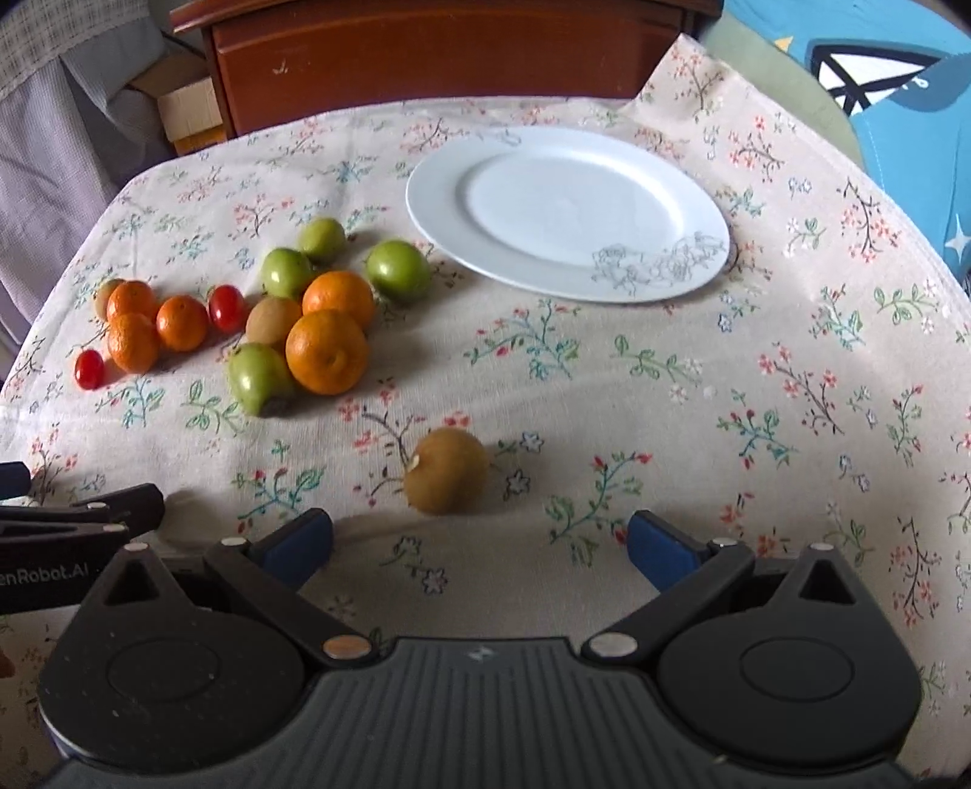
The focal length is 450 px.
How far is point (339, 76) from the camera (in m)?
0.312
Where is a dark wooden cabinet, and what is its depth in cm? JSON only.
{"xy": [437, 61], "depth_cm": 31.4}
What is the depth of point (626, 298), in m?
0.204
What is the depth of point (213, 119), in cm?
40.3
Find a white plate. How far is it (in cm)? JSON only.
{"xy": [568, 213], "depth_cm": 25.6}
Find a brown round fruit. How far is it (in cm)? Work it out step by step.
Position in the image: (446, 471)
Endpoints: (431, 515), (466, 430)
Size in the image = √((466 − 431)² + (515 − 430)²) = 92 px
True size ≈ 3.1 cm
Distance = focal length × true size ÷ size in the image = 450 × 3.1 ÷ 92 = 15.2 cm
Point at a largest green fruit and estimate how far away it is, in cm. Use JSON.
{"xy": [260, 378], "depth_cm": 16.3}
